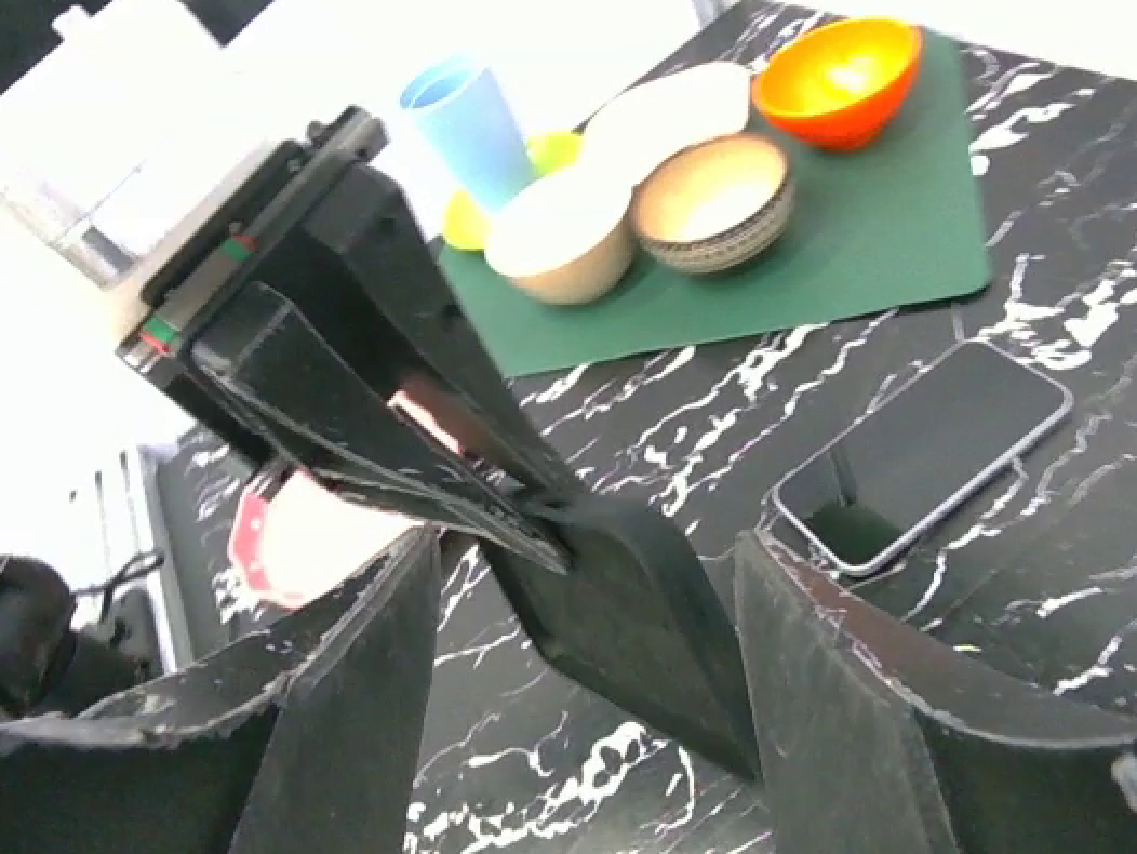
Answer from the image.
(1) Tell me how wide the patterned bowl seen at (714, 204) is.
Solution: 10.7 cm
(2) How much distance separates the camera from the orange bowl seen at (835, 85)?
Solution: 62.3 cm
